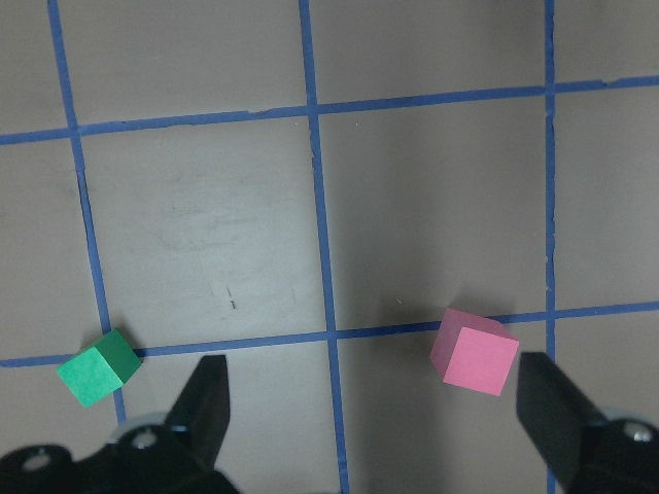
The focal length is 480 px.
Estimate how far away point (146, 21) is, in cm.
46.8
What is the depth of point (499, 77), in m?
0.48
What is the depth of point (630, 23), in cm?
47.2
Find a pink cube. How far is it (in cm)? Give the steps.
Position in the image: (472, 355)
Edge pixels: (436, 340), (511, 365)
Size in the image = √((511 - 436)² + (365 - 340)²) = 79 px
Physical size ≈ 7.8 cm
Depth = focal length · physical size / size in the image = 480 · 7.8 / 79 = 47.4 cm
